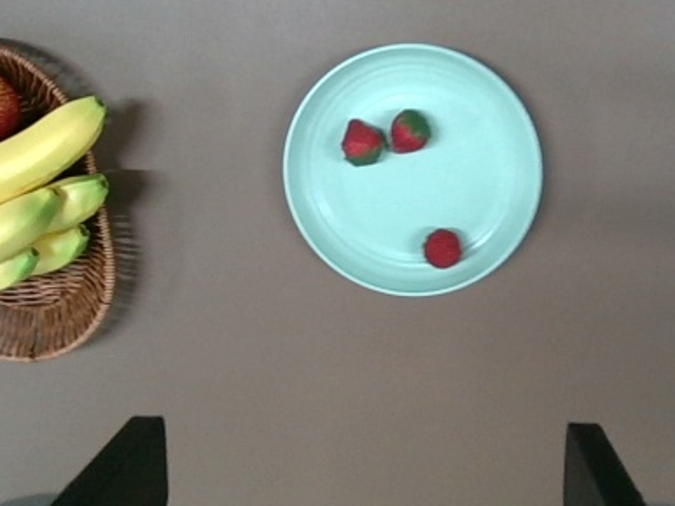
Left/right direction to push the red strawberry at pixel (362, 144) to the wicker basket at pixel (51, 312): left.
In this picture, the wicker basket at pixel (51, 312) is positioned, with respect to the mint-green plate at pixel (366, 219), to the left.
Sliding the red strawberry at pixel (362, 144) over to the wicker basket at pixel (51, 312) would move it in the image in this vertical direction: down.
